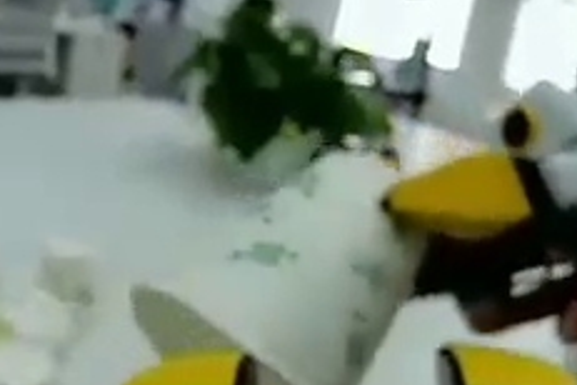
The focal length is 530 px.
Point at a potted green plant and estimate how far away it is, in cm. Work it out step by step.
Location: (283, 96)
Opposite edges: (205, 115), (354, 50)
Size in the image = sqrt((354 - 205)**2 + (115 - 50)**2) = 163 px
Real size ~ 28.4 cm
Distance = focal length * real size / size in the image = 530 * 28.4 / 163 = 92.3 cm
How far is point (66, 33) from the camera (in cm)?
282.7
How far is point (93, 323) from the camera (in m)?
0.43
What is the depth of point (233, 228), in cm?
73.2
